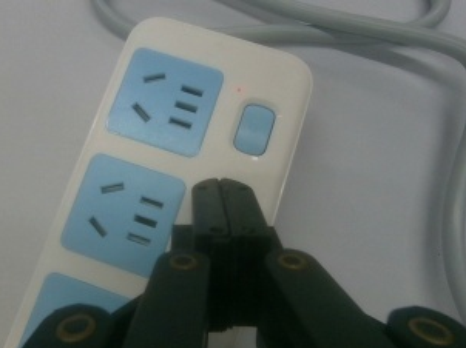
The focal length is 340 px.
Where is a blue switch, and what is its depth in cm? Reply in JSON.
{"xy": [253, 130], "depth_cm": 11.5}
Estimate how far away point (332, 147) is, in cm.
14.3
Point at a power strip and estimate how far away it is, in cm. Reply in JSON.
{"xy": [161, 185], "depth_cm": 11.2}
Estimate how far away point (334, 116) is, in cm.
14.5
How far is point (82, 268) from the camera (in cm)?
10.8
